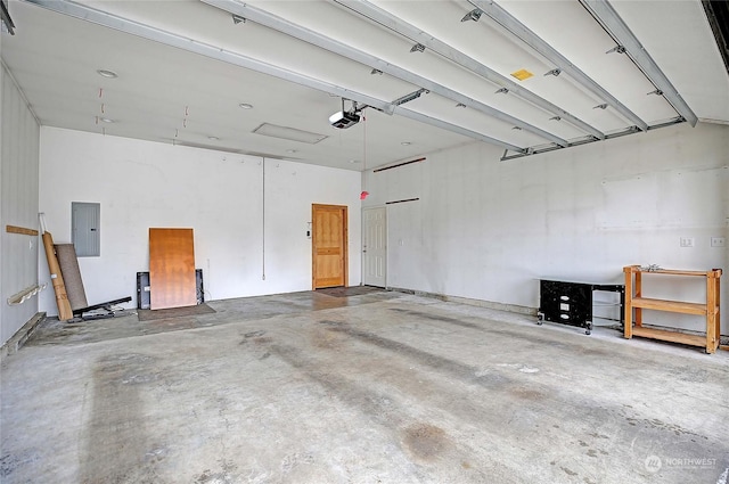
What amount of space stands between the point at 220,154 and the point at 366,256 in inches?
168

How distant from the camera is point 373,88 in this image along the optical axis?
3938mm

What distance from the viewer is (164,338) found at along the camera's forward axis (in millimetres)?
4523

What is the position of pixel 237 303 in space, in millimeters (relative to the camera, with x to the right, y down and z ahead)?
(-2475, 1199, 6988)

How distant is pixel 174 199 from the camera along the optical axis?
271 inches

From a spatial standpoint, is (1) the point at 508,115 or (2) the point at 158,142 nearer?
(1) the point at 508,115

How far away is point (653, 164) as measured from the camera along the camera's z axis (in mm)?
4840

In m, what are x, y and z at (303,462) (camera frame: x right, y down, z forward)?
(-0.34, 1.24, 2.02)

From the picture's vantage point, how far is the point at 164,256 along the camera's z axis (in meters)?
6.64

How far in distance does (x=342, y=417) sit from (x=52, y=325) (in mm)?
5157

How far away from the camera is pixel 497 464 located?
2.01 metres

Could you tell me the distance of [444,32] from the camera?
9.18 ft

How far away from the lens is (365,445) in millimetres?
2180

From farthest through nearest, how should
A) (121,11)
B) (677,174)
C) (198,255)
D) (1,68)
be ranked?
(198,255) > (677,174) > (1,68) > (121,11)

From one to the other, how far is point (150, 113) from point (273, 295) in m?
4.31

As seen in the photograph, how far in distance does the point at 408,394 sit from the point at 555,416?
107 centimetres

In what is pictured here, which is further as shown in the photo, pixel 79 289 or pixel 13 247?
pixel 79 289

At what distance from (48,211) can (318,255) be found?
5.10 metres

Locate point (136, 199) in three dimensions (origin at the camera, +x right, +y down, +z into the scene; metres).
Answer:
(-4.14, -0.76, 6.50)

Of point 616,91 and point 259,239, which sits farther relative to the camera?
point 259,239

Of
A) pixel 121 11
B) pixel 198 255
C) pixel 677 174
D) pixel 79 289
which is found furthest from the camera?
pixel 198 255

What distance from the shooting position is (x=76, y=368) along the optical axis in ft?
11.4

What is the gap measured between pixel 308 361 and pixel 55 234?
5.11 meters
